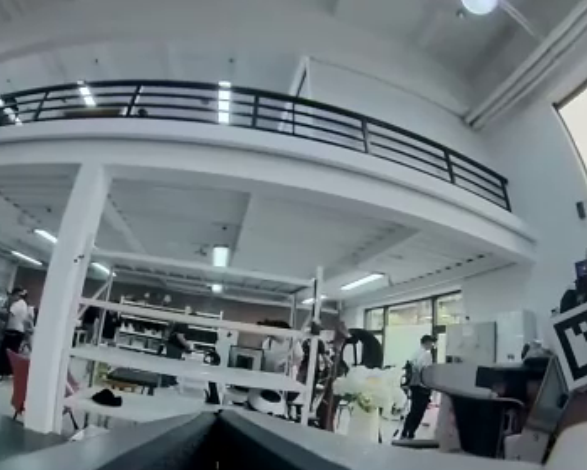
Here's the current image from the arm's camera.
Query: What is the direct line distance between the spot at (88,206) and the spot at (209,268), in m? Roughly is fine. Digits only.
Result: 1.18
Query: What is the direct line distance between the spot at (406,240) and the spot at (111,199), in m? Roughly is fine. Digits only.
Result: 3.87
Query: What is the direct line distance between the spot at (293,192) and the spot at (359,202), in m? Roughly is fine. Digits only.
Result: 0.61
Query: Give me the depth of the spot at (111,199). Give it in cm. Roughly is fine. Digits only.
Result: 289
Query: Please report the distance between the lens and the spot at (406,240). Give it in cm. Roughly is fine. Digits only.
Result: 323
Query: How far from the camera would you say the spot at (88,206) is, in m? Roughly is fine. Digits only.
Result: 1.67
